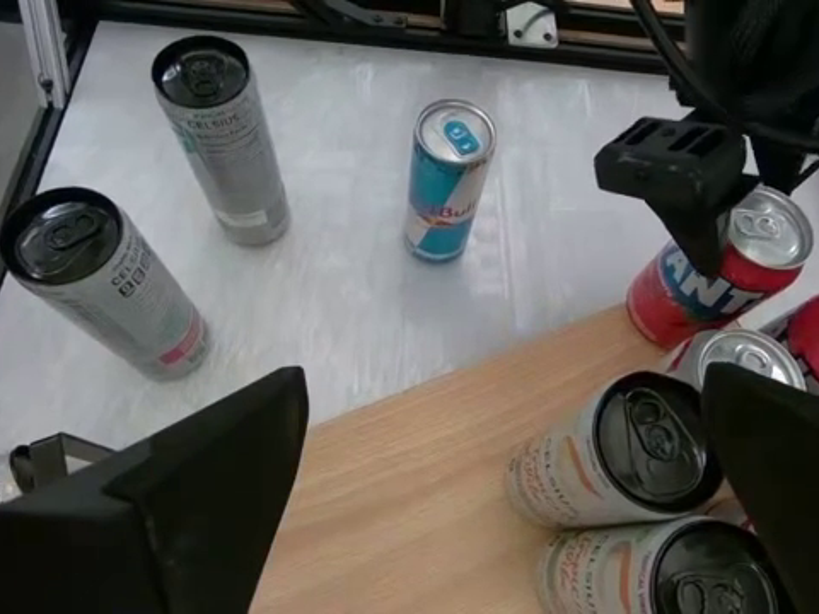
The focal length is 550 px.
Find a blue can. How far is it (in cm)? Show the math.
Position in the image: (453, 179)
Opposite edges: (410, 177), (483, 184)
Apparent size = sqrt((483 - 410)^2 + (184 - 177)^2) = 73 px
Actual size ≈ 4.9 cm
Depth = focal length * actual size / apparent size = 550 * 4.9 / 73 = 36.9 cm
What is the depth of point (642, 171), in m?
0.239
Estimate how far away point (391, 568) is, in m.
0.321
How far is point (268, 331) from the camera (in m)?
0.419
